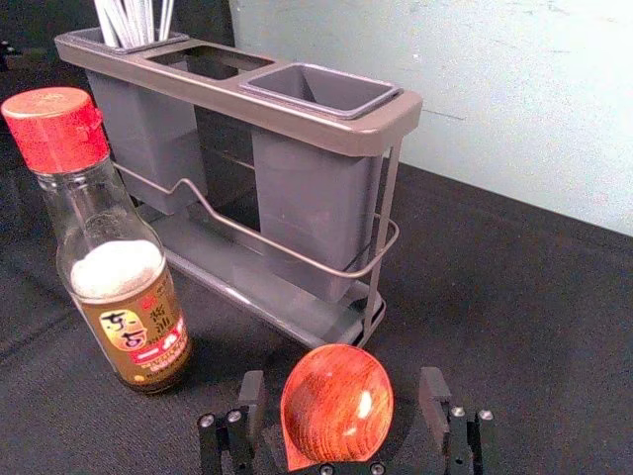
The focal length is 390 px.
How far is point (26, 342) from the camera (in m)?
0.256
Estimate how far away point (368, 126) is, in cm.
15.8
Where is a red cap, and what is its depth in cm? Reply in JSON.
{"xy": [53, 123], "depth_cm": 13.4}
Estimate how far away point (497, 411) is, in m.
0.236
